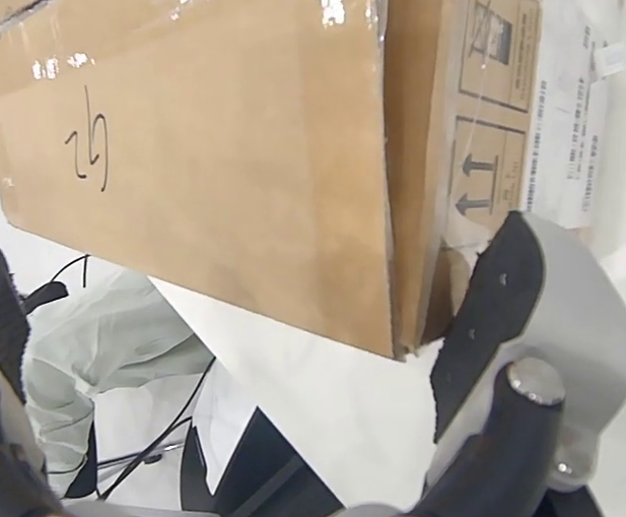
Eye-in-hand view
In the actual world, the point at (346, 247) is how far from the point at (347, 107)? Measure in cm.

Approximately 3.1 cm

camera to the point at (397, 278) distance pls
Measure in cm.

Approximately 10.8 cm

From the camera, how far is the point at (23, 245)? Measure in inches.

Approximately 88.5 in

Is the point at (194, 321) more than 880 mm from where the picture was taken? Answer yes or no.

No

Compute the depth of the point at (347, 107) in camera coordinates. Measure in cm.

Approximately 10.4 cm

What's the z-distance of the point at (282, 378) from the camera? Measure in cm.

Approximately 38.7 cm

